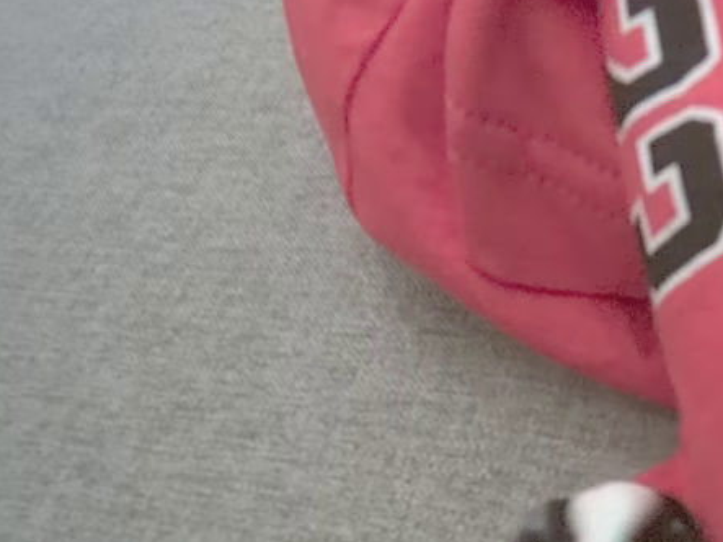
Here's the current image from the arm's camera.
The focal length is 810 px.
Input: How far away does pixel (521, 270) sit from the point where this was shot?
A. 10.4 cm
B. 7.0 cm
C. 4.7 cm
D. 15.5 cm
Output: A. 10.4 cm
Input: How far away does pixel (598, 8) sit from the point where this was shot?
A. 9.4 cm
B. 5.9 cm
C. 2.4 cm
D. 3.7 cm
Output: A. 9.4 cm
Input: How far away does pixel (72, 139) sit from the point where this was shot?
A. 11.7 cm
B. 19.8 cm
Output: B. 19.8 cm
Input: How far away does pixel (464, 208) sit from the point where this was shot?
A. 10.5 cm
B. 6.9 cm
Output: A. 10.5 cm
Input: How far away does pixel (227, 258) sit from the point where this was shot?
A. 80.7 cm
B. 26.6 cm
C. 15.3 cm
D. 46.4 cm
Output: C. 15.3 cm
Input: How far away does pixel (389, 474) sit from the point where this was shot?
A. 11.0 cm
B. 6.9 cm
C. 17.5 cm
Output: A. 11.0 cm
